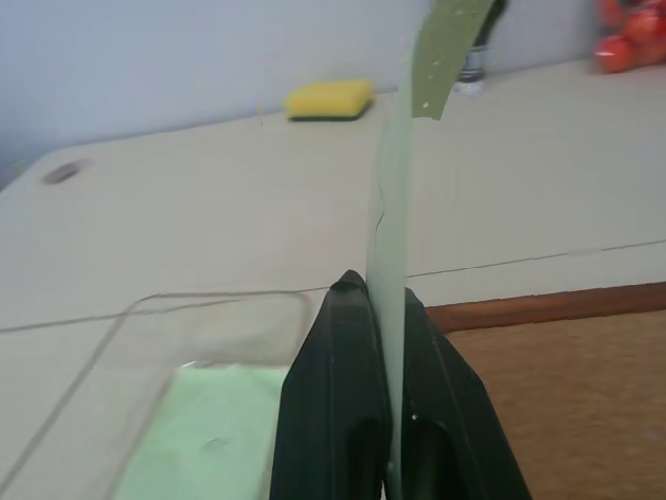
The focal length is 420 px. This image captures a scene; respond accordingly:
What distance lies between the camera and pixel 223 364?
0.243 meters

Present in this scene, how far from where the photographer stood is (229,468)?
187 mm

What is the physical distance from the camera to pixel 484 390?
65 millimetres

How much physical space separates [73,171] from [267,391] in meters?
0.515

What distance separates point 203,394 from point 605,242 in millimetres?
271

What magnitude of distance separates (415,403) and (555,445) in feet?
0.481

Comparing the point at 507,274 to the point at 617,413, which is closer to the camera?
the point at 617,413

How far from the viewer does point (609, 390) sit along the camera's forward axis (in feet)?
0.605

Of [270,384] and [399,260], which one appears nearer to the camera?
[399,260]

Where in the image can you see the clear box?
[151,316]

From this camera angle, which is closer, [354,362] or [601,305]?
[354,362]

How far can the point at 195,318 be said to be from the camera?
0.281 meters

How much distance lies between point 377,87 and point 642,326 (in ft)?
1.541

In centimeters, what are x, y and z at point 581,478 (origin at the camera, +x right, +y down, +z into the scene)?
(9.5, 8.7, 15.8)

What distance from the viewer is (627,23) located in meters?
0.475

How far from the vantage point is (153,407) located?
0.744 feet

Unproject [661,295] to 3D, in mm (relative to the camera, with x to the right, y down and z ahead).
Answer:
(175, 24, 220)

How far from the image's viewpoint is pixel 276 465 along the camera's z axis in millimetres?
56
